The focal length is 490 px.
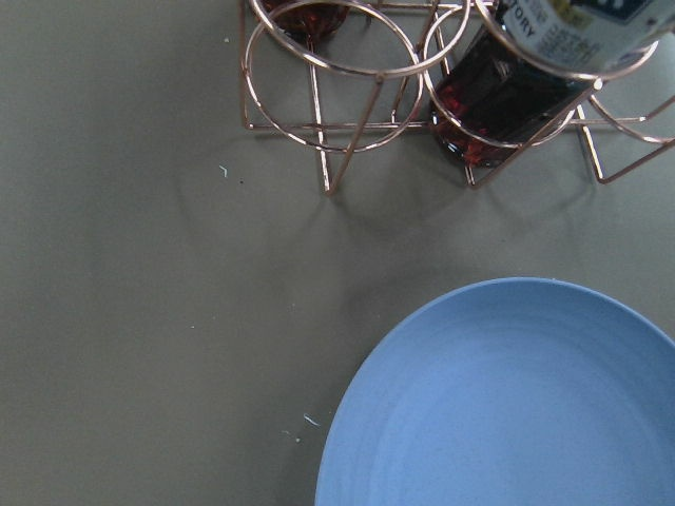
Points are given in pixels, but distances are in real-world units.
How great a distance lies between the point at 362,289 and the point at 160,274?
107mm

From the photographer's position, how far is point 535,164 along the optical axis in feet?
1.019

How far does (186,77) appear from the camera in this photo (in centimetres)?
28.6

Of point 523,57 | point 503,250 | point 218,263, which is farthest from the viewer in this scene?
point 503,250

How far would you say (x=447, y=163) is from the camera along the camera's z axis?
11.83 inches

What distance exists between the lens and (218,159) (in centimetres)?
27.6

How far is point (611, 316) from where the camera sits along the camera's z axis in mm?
265

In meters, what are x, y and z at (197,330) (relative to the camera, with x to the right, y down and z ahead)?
(-0.071, 0.038, 0.250)

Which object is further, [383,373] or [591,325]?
[591,325]

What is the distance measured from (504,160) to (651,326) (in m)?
0.119

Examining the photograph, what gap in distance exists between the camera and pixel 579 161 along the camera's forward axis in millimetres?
317

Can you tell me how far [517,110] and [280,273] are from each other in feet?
0.474

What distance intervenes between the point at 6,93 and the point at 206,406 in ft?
0.658

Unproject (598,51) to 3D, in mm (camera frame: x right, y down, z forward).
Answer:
(97, -76, 181)

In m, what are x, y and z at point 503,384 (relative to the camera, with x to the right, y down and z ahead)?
(0.090, 0.070, 0.267)

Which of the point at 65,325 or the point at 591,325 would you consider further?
the point at 591,325

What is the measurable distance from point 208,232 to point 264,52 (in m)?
0.120

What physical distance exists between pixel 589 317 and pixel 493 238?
0.221 feet

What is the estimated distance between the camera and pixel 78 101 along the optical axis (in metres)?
0.271

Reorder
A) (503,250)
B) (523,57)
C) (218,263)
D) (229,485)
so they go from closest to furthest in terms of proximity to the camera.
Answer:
(523,57)
(229,485)
(218,263)
(503,250)

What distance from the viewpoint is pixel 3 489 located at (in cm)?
21.7

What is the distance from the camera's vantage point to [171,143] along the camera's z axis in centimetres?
27.3

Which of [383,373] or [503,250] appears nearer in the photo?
[383,373]
